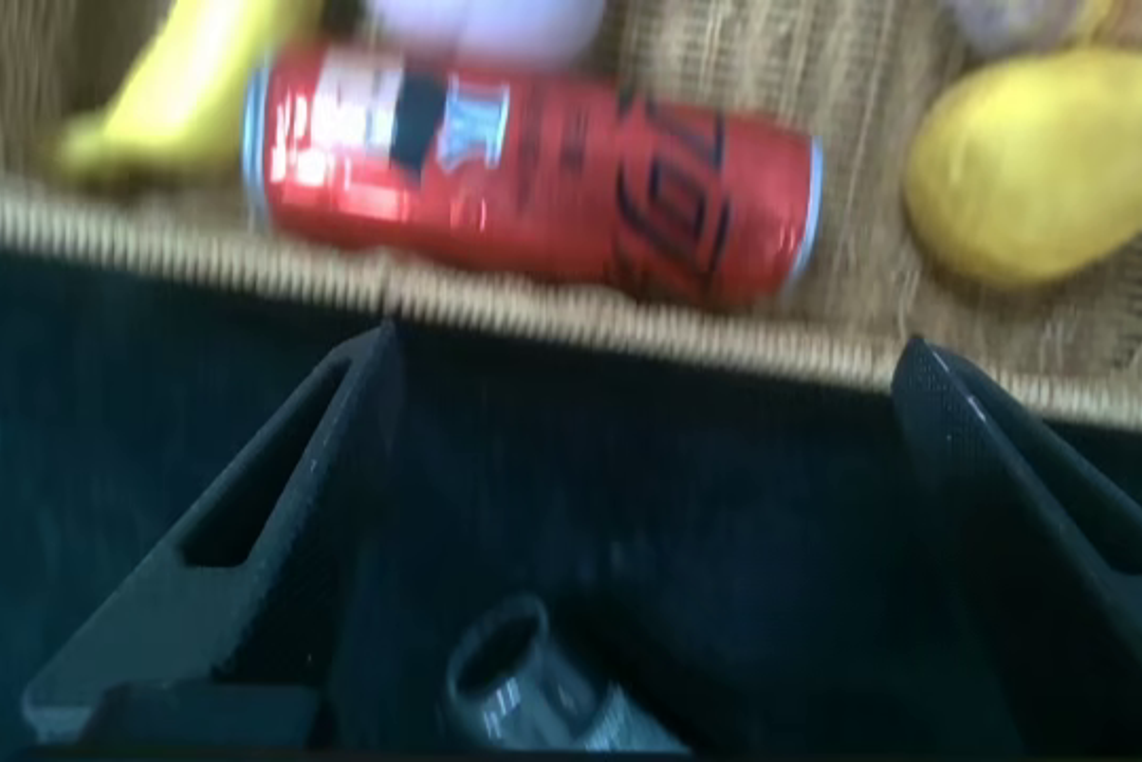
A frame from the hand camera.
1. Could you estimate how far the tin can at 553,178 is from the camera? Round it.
Its depth is about 18 centimetres.
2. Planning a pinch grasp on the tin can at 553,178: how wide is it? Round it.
It's about 5 centimetres across.
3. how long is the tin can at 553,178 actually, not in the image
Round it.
Around 15 centimetres, longest side.
